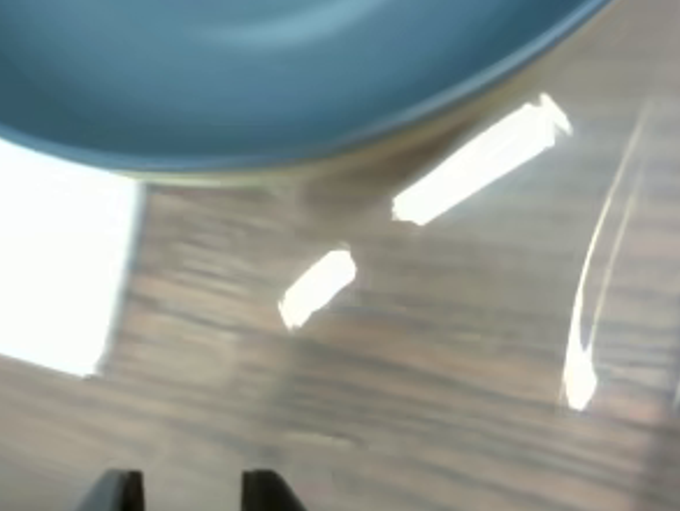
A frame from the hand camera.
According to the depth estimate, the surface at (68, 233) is 21.1 cm from the camera.
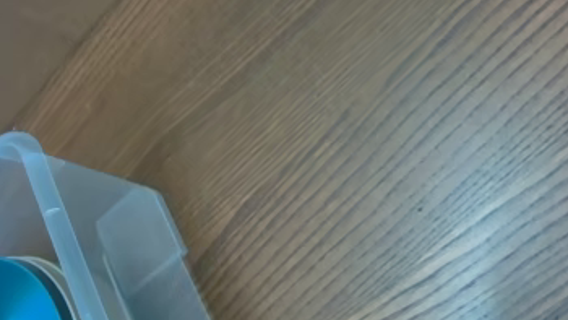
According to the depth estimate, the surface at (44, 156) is 35.5 cm from the camera.
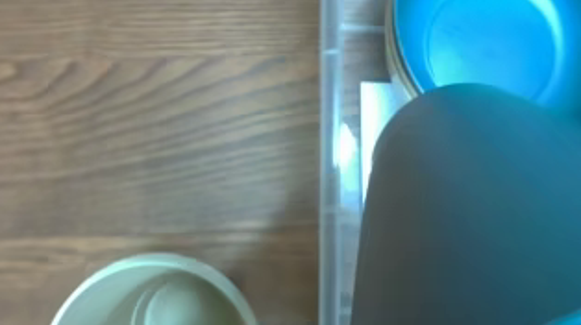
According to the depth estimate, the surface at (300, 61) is 44.9 cm from the camera.
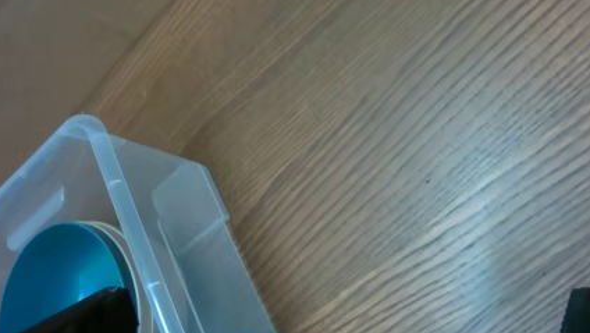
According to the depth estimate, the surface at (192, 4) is 50.6 cm from the camera.
